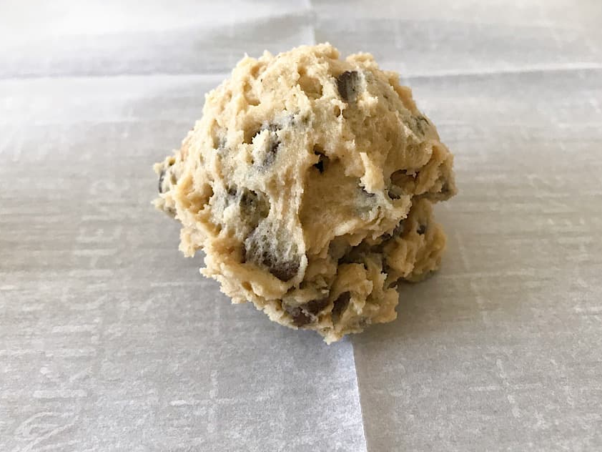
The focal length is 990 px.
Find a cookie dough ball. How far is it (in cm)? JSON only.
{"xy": [311, 189], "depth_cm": 16.1}
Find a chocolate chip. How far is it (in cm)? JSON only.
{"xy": [268, 257], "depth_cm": 16.1}
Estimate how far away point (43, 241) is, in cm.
18.8
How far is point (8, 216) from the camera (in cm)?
19.3
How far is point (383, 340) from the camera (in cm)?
16.9
